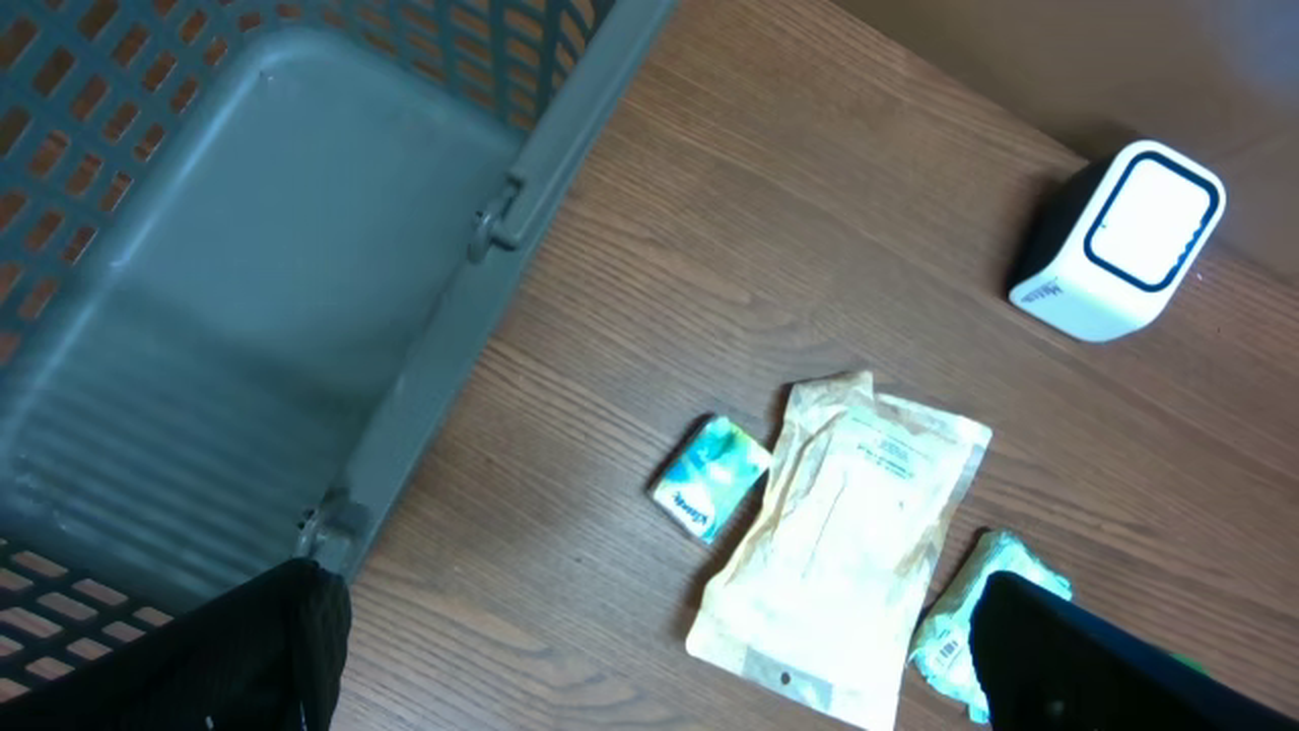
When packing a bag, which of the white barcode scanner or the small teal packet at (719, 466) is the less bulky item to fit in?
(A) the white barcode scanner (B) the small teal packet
B
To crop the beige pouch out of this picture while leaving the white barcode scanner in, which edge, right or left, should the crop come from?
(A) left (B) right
A
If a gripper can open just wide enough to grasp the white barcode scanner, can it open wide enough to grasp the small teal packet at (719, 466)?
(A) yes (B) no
A
